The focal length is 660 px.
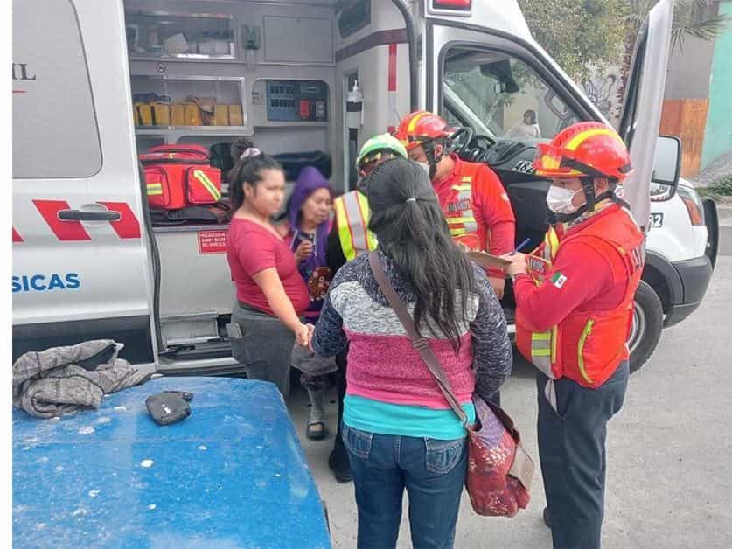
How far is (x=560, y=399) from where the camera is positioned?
7.08ft

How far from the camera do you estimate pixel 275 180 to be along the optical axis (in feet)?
8.12

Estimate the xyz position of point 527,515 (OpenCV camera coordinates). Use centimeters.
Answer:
(71, 105, 286)

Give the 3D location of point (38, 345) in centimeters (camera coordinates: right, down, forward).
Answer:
(-139, 30, 282)

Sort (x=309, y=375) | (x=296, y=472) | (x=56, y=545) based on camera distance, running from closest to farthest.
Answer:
(x=56, y=545) < (x=296, y=472) < (x=309, y=375)

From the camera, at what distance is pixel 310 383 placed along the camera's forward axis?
335 centimetres

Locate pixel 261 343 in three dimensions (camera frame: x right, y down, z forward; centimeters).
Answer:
(-43, 29, 276)

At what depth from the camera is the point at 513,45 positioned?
3572 millimetres

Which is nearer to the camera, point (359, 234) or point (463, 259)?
point (463, 259)

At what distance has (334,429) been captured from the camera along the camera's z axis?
3.59 metres

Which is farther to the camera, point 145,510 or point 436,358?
point 436,358

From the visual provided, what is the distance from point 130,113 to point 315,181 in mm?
826

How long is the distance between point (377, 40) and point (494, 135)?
132 cm

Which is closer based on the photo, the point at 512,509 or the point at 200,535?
the point at 200,535

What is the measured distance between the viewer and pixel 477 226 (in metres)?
3.10

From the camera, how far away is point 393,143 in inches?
103

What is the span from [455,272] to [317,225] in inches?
51.6

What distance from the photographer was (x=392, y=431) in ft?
5.60

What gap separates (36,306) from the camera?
282 cm

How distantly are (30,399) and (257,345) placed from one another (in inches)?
42.1

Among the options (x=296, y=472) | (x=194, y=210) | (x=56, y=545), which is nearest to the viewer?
(x=56, y=545)

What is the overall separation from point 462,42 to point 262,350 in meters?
1.89

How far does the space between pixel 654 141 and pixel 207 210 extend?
2.58 meters
